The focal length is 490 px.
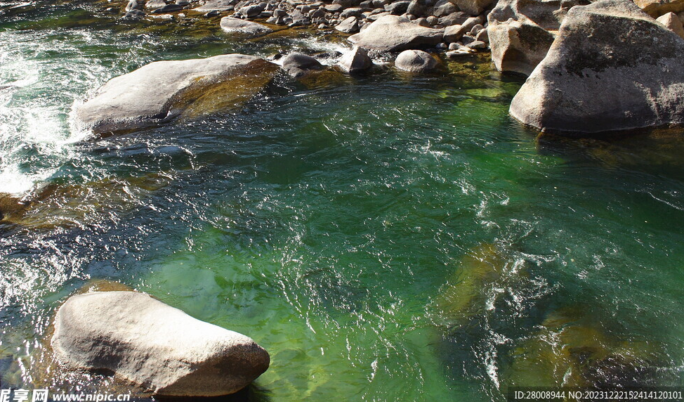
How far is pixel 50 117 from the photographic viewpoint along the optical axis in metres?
9.59

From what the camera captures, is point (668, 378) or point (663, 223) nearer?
point (668, 378)

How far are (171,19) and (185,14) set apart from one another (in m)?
0.95

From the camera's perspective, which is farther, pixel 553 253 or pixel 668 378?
pixel 553 253

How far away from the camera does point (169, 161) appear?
8.09 meters

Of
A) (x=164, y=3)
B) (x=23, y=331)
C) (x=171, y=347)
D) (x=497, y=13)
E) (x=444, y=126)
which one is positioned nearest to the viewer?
(x=171, y=347)

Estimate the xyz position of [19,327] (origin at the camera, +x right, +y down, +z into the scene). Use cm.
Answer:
(-330, 129, 501)

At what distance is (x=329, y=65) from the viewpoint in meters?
12.6

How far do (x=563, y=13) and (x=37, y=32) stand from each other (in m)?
16.2

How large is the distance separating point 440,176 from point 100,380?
5.17 metres

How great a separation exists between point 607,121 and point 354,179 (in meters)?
4.77

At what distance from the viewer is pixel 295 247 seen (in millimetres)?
6078

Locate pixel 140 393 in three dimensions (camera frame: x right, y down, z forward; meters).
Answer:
(-1.72, 1.64, 4.19)

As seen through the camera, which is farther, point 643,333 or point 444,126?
point 444,126

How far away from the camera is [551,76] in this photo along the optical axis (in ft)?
29.3

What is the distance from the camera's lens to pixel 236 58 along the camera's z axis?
38.2 feet

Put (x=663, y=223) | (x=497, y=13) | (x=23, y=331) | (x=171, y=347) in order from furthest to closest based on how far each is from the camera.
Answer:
(x=497, y=13) → (x=663, y=223) → (x=23, y=331) → (x=171, y=347)

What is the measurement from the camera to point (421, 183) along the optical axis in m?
7.27

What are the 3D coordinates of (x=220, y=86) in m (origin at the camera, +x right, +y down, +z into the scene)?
(-2.61, -2.46, 10.53)

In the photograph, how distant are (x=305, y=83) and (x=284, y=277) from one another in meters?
6.79

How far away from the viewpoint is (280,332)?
5028 mm

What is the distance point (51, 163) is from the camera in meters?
8.00

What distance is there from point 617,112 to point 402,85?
443cm
